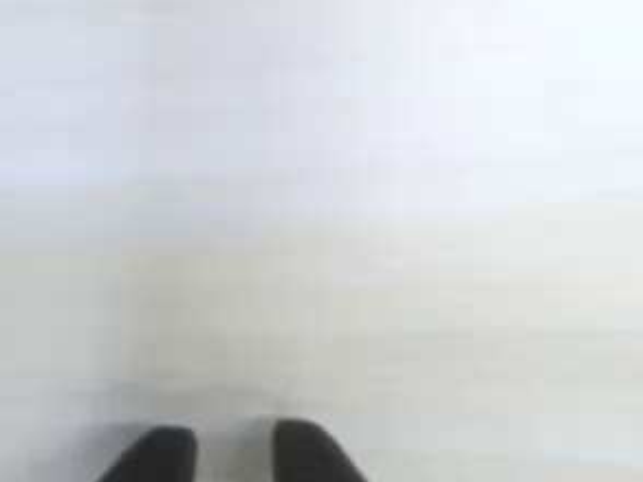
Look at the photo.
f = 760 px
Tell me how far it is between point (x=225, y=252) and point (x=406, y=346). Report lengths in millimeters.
~34 millimetres.
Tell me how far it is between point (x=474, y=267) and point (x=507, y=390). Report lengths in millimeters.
~21 millimetres.
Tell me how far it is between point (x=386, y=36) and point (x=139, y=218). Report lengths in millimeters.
~51 millimetres.
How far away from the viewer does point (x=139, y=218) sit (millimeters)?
~127 millimetres.
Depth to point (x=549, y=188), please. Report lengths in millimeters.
~137 millimetres.
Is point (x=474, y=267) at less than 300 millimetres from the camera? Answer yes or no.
Yes.
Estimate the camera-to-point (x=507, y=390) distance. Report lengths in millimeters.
~138 millimetres.
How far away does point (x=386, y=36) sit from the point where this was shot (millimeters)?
~132 millimetres.
